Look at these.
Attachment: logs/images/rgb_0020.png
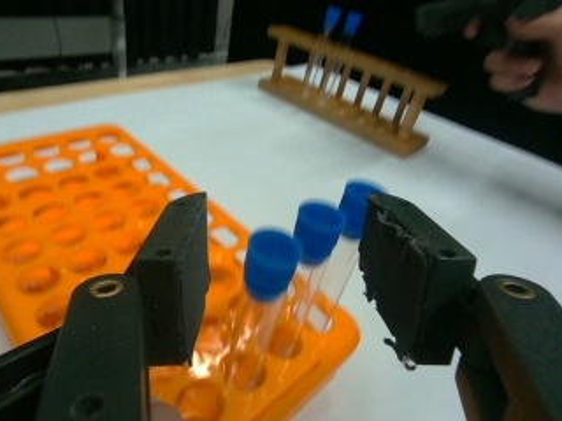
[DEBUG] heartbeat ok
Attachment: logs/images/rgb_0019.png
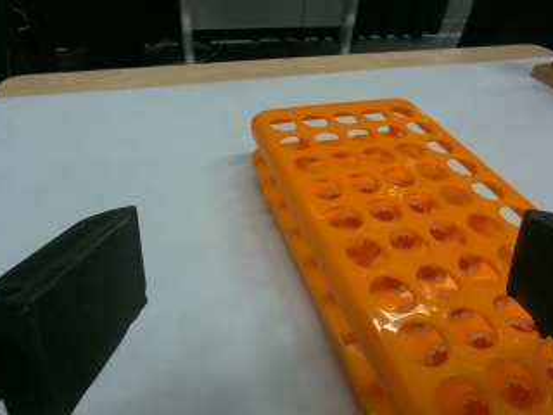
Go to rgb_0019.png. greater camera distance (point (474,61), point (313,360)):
point (474,61)
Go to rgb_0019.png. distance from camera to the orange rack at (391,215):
19.0 centimeters
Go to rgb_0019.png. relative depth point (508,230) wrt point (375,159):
-4.4 centimeters
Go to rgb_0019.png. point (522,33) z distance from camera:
119.8 centimeters
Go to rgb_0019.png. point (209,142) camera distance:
30.6 centimeters
